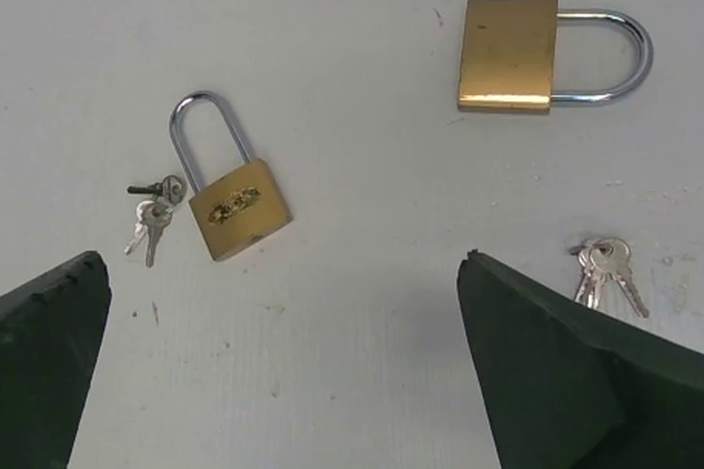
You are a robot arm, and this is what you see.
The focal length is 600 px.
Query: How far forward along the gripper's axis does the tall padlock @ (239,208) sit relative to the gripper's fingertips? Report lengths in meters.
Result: 0.150 m
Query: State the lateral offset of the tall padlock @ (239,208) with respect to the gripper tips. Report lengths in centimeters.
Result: 3.1 cm left
